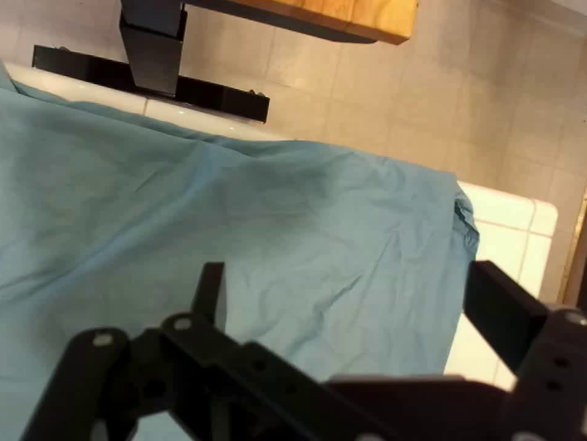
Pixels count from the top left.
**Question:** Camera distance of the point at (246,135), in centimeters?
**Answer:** Estimated at 45.8 centimeters.

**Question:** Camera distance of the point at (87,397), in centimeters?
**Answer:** Estimated at 8.6 centimeters.

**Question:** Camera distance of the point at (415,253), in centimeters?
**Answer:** Estimated at 50.2 centimeters.

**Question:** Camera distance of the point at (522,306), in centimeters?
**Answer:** Estimated at 13.1 centimeters.

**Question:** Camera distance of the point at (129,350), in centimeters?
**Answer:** Estimated at 10.6 centimeters.

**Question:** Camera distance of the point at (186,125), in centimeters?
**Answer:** Estimated at 44.4 centimeters.

